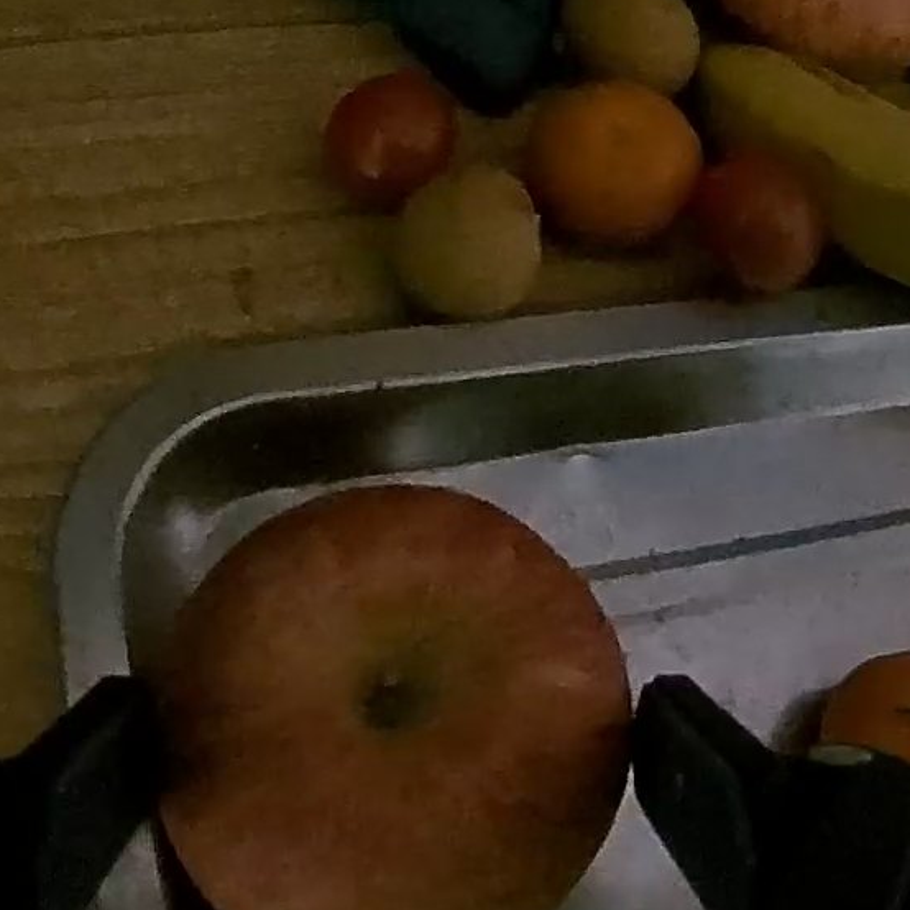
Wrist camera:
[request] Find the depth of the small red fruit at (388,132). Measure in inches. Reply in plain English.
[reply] The camera sees the small red fruit at (388,132) at a depth of 8.3 inches.
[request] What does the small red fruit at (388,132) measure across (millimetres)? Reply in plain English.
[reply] A grasp on the small red fruit at (388,132) requires a jaw opening of about 26 millimetres.
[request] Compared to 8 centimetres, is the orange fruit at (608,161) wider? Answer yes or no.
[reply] no
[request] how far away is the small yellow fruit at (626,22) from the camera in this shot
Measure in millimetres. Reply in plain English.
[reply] From where the picture was taken, the small yellow fruit at (626,22) is about 224 millimetres away.
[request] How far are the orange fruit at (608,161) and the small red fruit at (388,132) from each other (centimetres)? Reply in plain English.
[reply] The distance from the orange fruit at (608,161) to the small red fruit at (388,132) is 4.0 centimetres.
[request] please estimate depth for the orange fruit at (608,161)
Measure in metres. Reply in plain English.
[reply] From the lens, the orange fruit at (608,161) is about 0.212 metres away.
